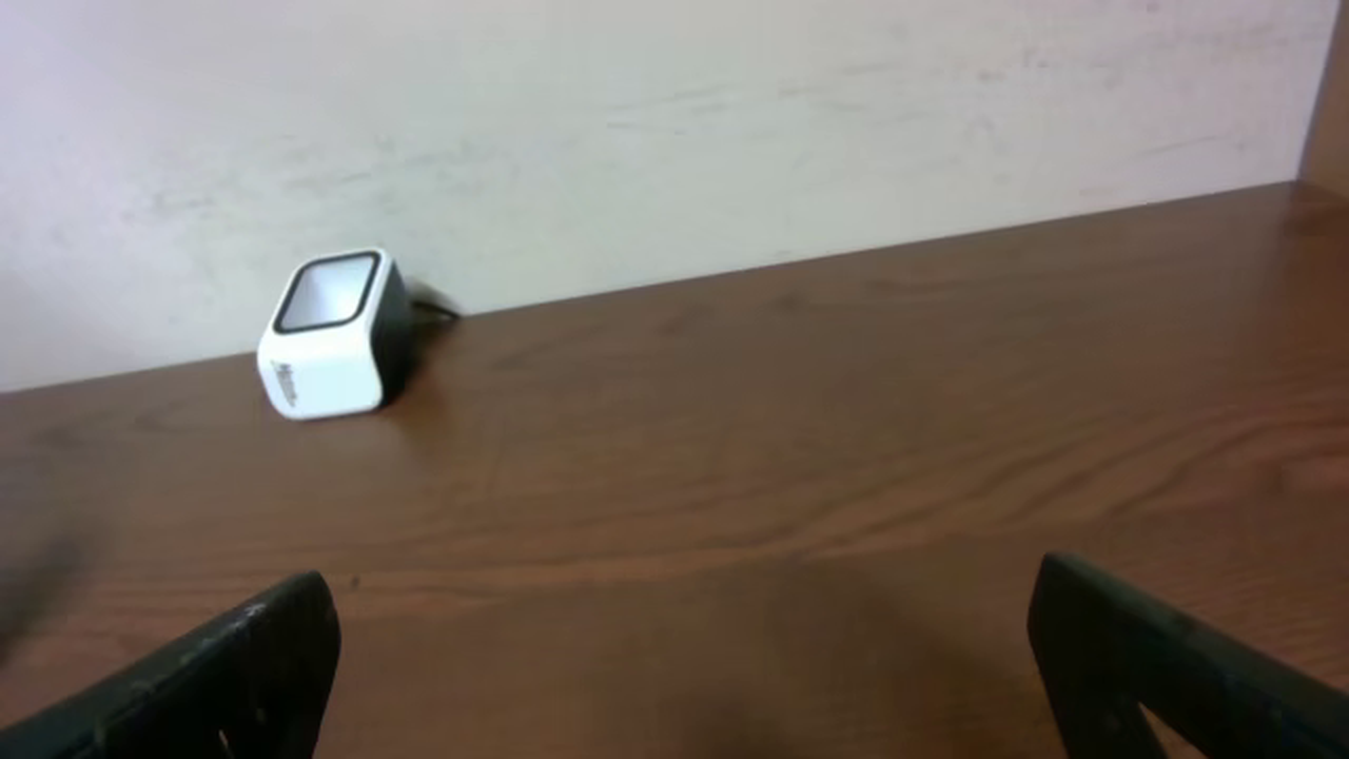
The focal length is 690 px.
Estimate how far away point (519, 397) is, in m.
0.480
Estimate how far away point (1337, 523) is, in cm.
28.1
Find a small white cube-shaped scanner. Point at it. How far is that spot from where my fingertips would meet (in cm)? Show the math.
Where the fingertips would meet: pixel (667, 627), depth ≈ 9.5 cm
Small white cube-shaped scanner: pixel (334, 348), depth ≈ 47.3 cm
Forward = object depth - fingertip depth = 47.3 - 9.5 = 37.8 cm
Right of the fingertips ≈ -23.2 cm
Down from the fingertips ≈ -5.4 cm
Total distance = sqrt(forward^2 + right^2 + down^2) = sqrt(37.8^2 + (-23.2)^2 + (-5.4)^2) = 44.7 cm
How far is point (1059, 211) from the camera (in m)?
0.587
